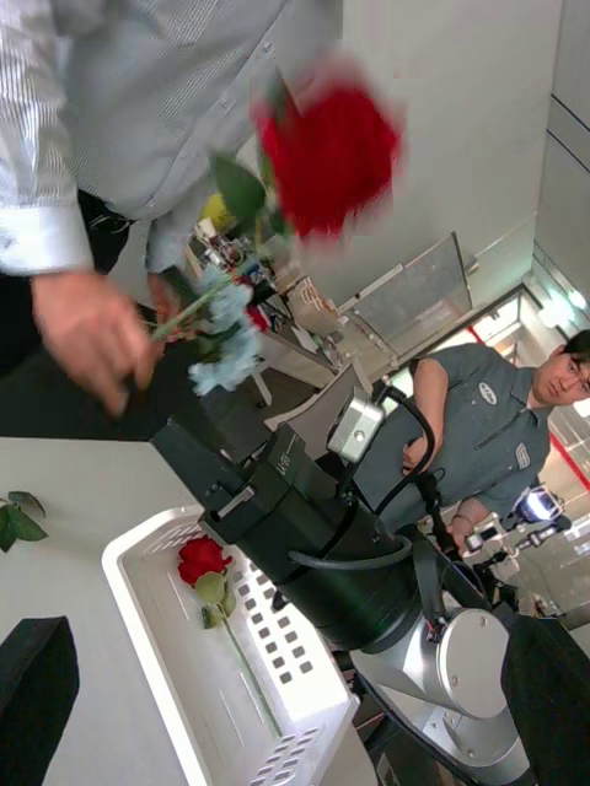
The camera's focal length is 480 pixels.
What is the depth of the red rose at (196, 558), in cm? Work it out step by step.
Actual size ≈ 5.8 cm
Opposite edges: (184, 546), (210, 572)
Size in the image = √((210 − 184)² + (572 − 546)²) = 37 px
Distance from the camera = focal length × actual size ÷ size in the image = 480 × 5.8 ÷ 37 = 75.2 cm
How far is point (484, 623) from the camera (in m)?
0.318
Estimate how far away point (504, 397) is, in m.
1.437
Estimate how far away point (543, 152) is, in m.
3.509
